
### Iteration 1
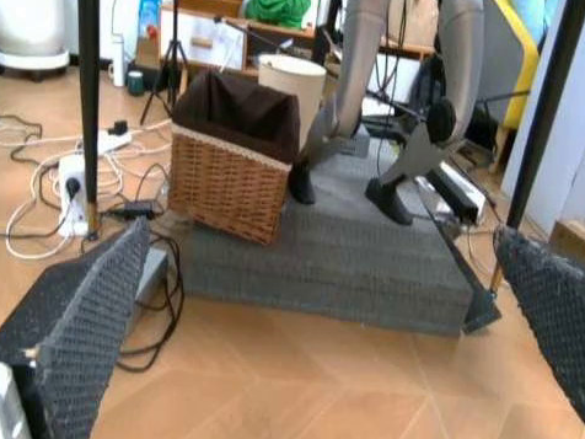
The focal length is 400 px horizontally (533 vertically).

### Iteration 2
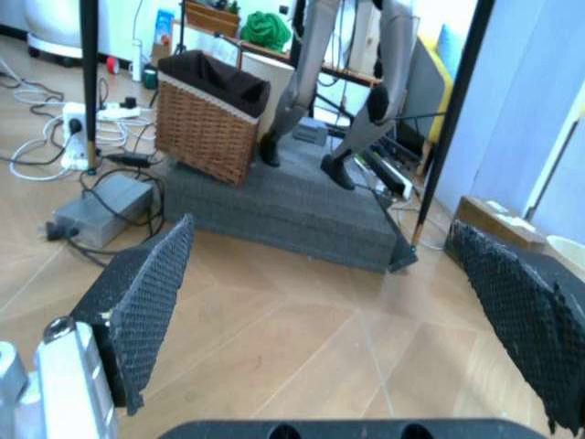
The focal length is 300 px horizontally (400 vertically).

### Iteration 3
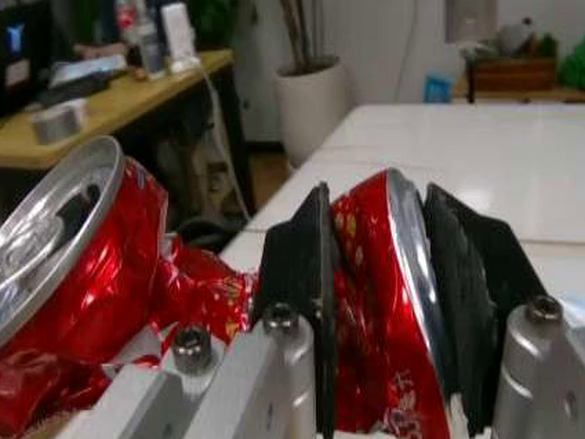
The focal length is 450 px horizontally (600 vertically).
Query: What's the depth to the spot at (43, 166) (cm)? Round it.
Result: 112
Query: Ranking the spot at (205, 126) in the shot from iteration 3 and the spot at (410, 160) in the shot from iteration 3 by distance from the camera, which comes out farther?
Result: spot at (205, 126) in the shot from iteration 3
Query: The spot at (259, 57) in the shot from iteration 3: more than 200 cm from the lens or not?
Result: yes
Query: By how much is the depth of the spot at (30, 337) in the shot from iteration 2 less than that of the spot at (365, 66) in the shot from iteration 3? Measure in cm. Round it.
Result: 199
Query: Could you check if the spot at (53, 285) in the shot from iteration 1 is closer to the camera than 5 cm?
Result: no
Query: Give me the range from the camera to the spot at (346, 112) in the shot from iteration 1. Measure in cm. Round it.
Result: 106
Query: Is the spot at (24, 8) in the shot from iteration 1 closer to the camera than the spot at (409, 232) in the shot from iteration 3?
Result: no
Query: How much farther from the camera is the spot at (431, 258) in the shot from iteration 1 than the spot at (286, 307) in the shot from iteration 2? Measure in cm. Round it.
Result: 36
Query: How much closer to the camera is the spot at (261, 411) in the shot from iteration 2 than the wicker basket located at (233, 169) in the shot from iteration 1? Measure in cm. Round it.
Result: 43
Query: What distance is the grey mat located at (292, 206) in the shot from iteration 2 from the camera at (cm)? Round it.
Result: 97
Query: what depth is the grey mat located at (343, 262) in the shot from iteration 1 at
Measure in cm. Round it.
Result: 106
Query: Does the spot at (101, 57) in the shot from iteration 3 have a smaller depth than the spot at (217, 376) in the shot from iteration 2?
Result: no
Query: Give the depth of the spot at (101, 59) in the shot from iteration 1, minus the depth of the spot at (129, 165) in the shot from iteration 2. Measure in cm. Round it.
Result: 136
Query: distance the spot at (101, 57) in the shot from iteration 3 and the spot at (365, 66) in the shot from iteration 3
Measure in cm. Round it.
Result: 138
